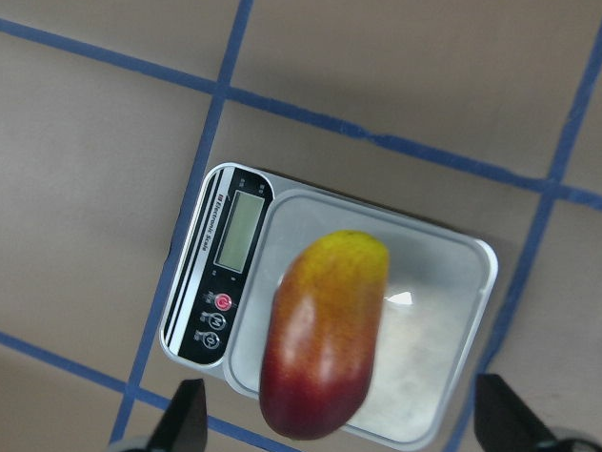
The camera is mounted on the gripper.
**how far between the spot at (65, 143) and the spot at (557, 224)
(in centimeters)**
38.6 centimeters

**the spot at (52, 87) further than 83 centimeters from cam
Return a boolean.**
false

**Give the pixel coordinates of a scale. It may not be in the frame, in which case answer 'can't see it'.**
(439, 293)

